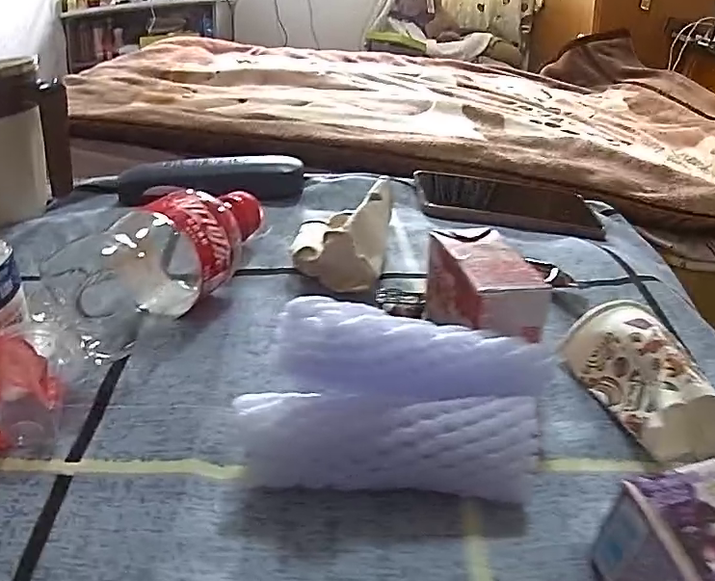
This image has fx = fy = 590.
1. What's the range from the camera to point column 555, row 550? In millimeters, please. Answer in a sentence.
From the viewpoint of this photo, point column 555, row 550 is 189 mm away.
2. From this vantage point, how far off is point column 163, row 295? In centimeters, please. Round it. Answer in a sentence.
From the viewpoint of this photo, point column 163, row 295 is 30 cm away.
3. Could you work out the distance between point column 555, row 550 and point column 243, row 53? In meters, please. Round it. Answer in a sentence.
Measured in 3D, the distance from point column 555, row 550 to point column 243, row 53 is 2.00 m.
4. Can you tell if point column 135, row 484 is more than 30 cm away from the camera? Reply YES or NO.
NO
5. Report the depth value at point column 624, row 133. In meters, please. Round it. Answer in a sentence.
In this image, the depth of point column 624, row 133 is roughly 1.39 m.
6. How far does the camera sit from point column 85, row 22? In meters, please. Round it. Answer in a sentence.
Point column 85, row 22 has a depth from the camera of 2.30 m.
